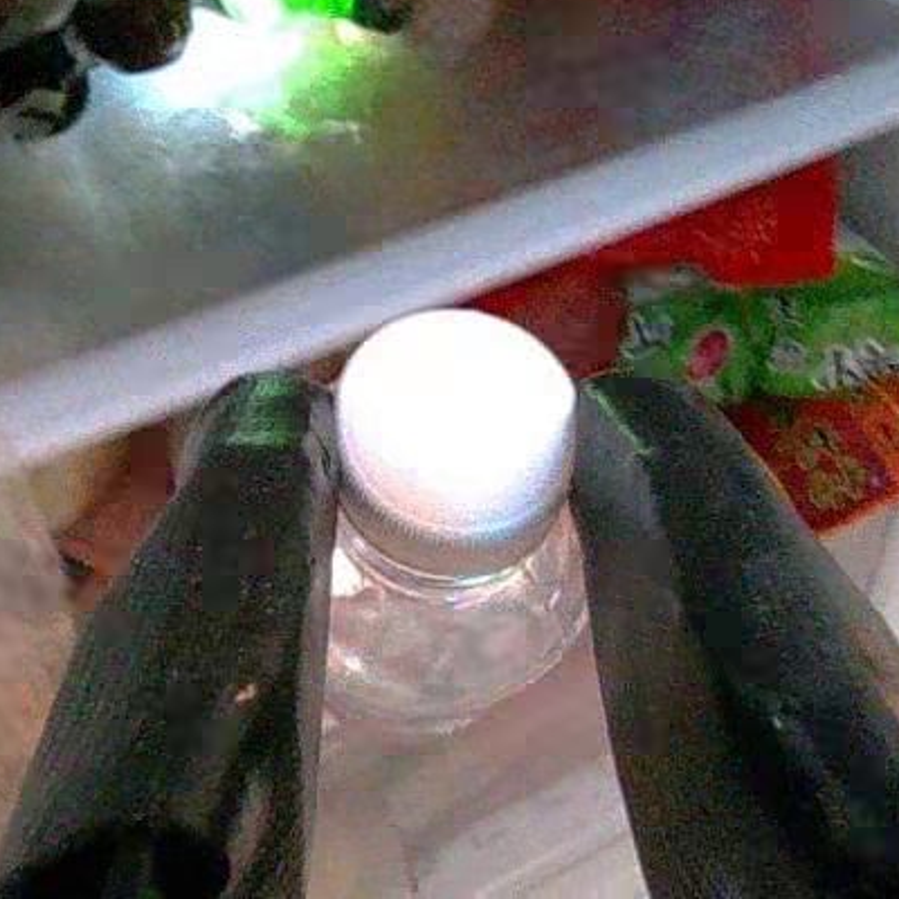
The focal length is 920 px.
A grasp on the white cap requires a jaw opening of about 2 centimetres.
Looking at the white cap and the bottle located at column 443, row 657, the camera sits closer to the white cap.
The real-world distance between the bottle located at column 443, row 657 and the white cap located at column 455, row 403 is approximately 4 centimetres.
